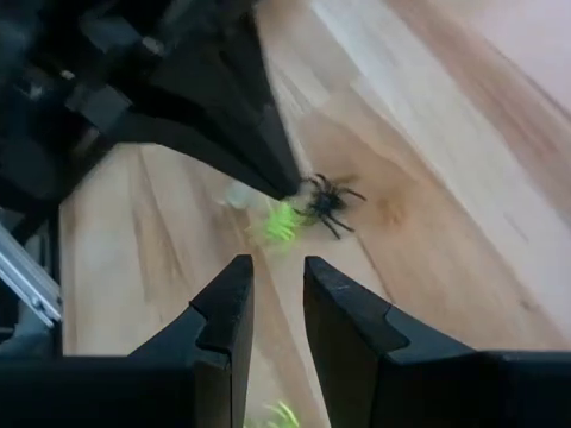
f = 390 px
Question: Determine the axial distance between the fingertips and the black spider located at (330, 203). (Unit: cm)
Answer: 7.2 centimeters

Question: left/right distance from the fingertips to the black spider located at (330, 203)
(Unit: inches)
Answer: 1.0 inches to the right

